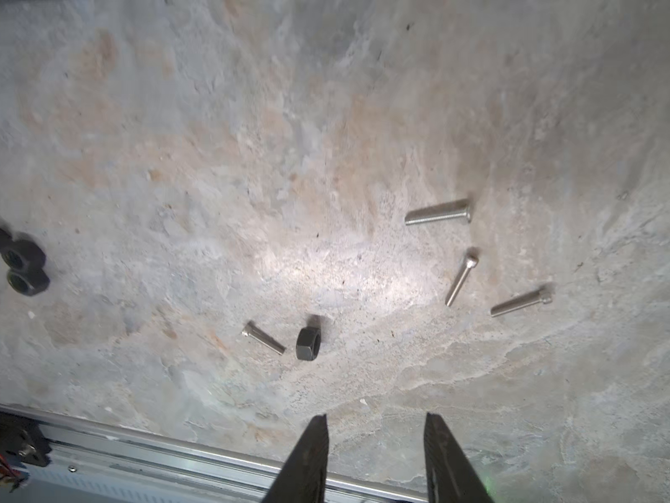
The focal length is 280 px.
(1) how much left or right till im lined up with the black nut seen at [307, 348]
[1] right: 4 cm
[2] left: 4 cm
Solution: 2
(2) How far does the TCP still need to travel forward to reach the level of the thin silver screw seen at [452, 210]?
[1] 9 cm
[2] 16 cm
Solution: 1
(3) Operator question: is the thin silver screw seen at [452, 210] on the right of the gripper?
[1] No
[2] Yes
Solution: 2
(4) camera view, up or down, to get the fingers pointed at the thin silver screw seen at [452, 210]
[1] up
[2] down
Solution: 1
